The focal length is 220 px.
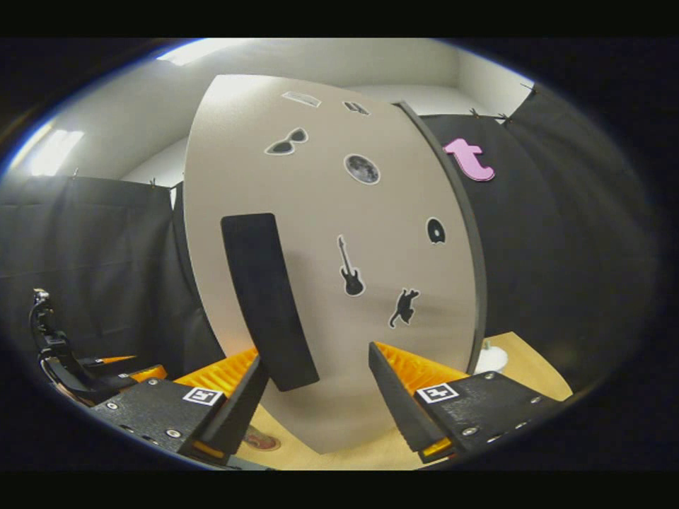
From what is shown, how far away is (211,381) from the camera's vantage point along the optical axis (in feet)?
0.251

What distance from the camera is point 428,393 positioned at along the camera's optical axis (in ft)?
0.213

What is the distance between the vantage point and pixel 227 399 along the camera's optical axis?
0.063 metres

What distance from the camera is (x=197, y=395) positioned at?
0.175 feet

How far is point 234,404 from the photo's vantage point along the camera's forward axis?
6.1 centimetres

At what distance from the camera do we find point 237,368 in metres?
0.099

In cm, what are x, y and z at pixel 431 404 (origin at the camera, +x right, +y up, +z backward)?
(4.0, -6.5, -5.6)

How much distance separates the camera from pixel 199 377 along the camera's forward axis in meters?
0.078

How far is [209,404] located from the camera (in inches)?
1.96

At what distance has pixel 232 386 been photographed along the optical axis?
7.6 cm
